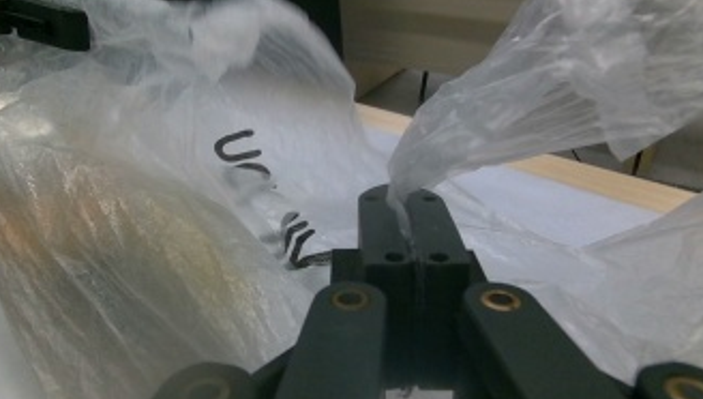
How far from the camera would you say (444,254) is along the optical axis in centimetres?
8.4

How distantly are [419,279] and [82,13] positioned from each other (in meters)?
0.289

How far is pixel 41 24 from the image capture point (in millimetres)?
277

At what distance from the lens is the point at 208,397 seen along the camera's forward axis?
53mm

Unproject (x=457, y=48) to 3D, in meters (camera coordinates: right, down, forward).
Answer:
(0.350, -0.499, 1.527)

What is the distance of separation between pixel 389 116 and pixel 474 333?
20.37 inches

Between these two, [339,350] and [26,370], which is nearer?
[339,350]

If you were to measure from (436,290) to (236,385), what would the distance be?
0.125 ft

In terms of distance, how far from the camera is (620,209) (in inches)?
14.11

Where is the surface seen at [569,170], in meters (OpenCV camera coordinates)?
(0.200, -0.027, 0.424)

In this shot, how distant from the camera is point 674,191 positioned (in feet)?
1.251

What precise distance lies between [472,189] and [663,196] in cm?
15.3

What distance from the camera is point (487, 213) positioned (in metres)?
0.364

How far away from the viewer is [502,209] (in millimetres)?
371

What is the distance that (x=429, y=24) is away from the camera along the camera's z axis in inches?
60.07

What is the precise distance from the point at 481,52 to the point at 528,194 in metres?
1.233

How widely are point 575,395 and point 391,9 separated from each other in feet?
5.422

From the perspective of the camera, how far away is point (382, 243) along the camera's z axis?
90mm

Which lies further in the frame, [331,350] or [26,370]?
[26,370]

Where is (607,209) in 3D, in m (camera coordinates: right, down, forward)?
(0.199, 0.007, 0.359)
